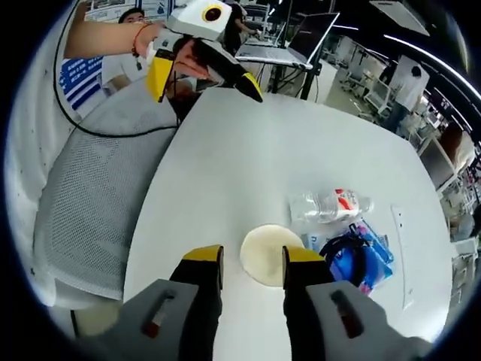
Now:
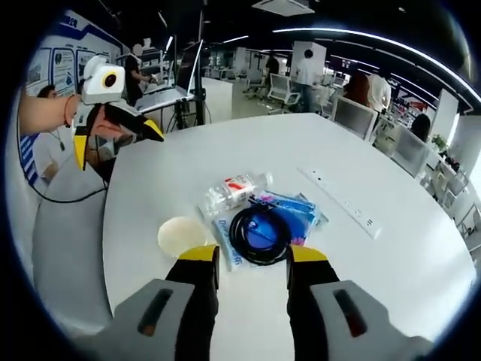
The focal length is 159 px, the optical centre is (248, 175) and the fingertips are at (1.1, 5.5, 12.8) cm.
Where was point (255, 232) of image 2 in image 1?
[337, 263]
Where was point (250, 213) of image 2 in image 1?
[343, 242]
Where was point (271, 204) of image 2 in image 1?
[366, 242]
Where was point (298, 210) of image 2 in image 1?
[381, 257]
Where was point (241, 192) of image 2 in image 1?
[346, 213]
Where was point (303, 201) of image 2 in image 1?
[385, 247]
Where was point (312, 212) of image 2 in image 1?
[389, 265]
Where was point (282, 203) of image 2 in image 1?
[373, 243]
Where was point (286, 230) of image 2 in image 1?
[361, 273]
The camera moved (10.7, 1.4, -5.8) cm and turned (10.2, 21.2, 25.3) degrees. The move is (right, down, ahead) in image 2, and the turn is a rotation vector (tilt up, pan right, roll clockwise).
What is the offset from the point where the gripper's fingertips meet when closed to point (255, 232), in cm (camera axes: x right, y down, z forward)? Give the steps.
In image 1: (337, 263)
Lens distortion: too large to triangulate
Estimated depth ~ 27.9 cm
Right of the camera ~ 1.2 cm
Down from the camera ~ 10.3 cm
Offset = (right, down, depth) - fingertips = (1.2, 10.3, 27.9) - (1.1, 5.5, 12.8) = (0.1, 4.8, 15.1) cm
Would closing now pinch that exact spot? no
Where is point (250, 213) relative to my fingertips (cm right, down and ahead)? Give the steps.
In image 1: (343, 242)
Lens distortion: too large to triangulate
Estimated depth ~ 28.9 cm
Right of the camera ~ 0.4 cm
Down from the camera ~ 7.1 cm
Offset = (right, down, depth) - fingertips = (0.4, 7.1, 28.9) - (1.1, 5.5, 12.8) = (-0.7, 1.6, 16.1) cm
Would closing now pinch that exact spot? no
